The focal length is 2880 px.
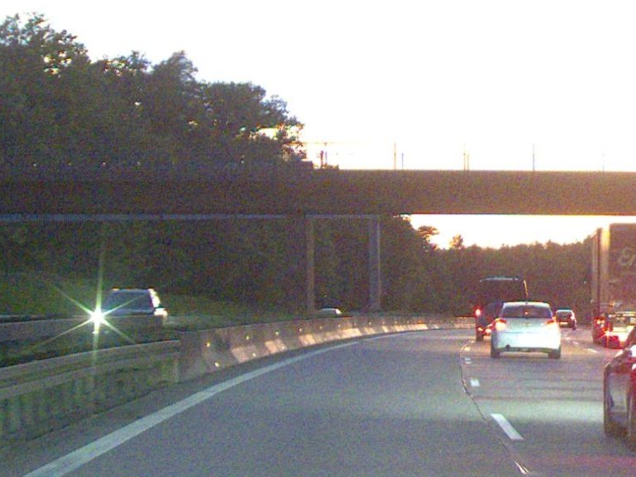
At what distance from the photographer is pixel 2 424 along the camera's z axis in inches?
1128

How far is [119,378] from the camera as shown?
3971 centimetres

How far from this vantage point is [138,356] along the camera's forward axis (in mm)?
38441

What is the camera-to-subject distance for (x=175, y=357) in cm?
4582

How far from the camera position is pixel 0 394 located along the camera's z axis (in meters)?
25.7

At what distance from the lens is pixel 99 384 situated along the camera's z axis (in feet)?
122
